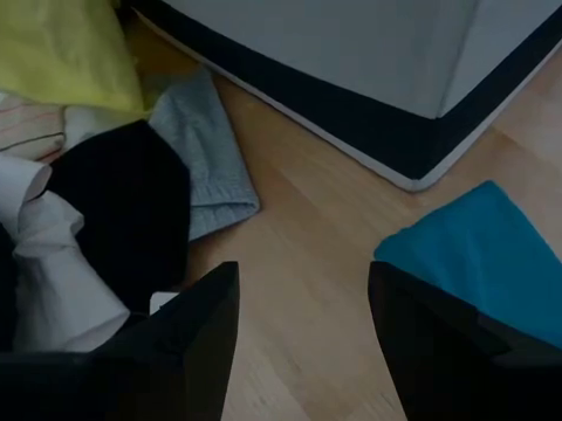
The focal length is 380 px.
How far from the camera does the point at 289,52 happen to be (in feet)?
0.69

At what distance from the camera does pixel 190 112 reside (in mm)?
284

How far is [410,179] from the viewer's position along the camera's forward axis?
234mm

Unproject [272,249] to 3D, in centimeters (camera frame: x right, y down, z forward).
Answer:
(-0.6, 2.6, 25.3)

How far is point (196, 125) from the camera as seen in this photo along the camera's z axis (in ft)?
0.92

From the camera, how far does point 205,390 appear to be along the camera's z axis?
0.07 metres

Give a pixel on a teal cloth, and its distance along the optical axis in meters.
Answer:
[499, 269], 0.202 meters

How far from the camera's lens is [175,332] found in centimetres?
6.4

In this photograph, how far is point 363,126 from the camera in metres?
0.22

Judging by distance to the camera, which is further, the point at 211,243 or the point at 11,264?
the point at 211,243

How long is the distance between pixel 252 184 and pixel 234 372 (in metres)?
0.13

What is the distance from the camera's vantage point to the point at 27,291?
210 millimetres

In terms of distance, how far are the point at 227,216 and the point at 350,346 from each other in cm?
11.4

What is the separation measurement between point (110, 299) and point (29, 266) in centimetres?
5.3

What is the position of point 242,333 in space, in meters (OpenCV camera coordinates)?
(-0.023, 0.075, 0.229)

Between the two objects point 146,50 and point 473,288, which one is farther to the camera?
point 146,50
